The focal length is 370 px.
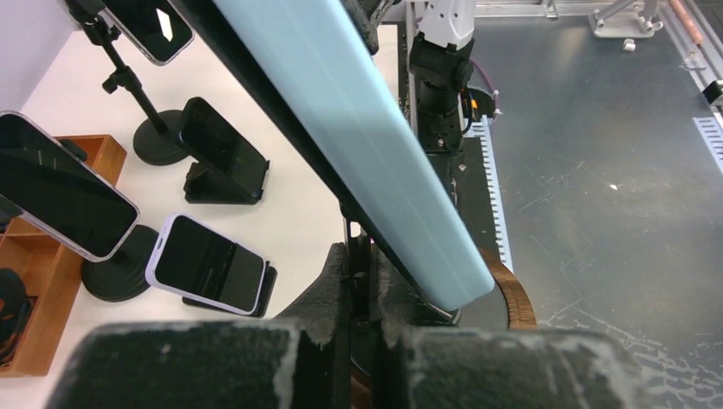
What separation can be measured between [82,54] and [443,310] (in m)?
0.961

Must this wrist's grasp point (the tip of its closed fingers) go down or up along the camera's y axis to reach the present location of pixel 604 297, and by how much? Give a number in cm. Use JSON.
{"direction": "down", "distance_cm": 9.9}

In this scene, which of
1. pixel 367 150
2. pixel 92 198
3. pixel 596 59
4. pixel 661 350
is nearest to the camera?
pixel 367 150

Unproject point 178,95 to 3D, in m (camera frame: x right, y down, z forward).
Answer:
(-0.348, -0.203, 0.676)

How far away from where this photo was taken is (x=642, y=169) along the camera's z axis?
55.8 centimetres

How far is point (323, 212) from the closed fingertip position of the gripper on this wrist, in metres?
0.400

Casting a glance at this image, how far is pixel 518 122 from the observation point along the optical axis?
61.4 cm

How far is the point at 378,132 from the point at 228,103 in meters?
0.685

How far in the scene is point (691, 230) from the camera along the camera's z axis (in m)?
0.507

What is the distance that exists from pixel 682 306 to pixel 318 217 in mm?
486

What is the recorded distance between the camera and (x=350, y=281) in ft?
0.337

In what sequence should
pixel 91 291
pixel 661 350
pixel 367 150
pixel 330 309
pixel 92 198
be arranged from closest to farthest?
pixel 367 150
pixel 330 309
pixel 92 198
pixel 661 350
pixel 91 291

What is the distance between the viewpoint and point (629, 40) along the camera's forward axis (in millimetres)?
693

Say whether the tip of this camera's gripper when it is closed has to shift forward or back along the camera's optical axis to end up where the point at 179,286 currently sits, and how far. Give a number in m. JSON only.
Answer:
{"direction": "forward", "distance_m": 0.205}

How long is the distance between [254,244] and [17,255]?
0.326 m

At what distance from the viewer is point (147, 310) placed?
483 millimetres

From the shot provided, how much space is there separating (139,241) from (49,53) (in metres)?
0.535

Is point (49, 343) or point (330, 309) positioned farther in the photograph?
point (49, 343)

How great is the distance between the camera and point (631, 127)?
0.600 m

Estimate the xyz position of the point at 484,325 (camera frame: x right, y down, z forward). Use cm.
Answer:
(4.6, 4.7, 14.4)

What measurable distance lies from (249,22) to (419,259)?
0.042 meters

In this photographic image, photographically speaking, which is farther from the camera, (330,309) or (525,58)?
(525,58)

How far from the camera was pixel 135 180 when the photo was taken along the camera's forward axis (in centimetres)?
58.7

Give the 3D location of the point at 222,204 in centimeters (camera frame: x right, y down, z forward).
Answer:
(-21.9, -0.3, 55.8)

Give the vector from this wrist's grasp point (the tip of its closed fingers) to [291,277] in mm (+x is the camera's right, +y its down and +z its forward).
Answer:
(-101, 78, 348)

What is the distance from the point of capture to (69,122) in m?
0.653
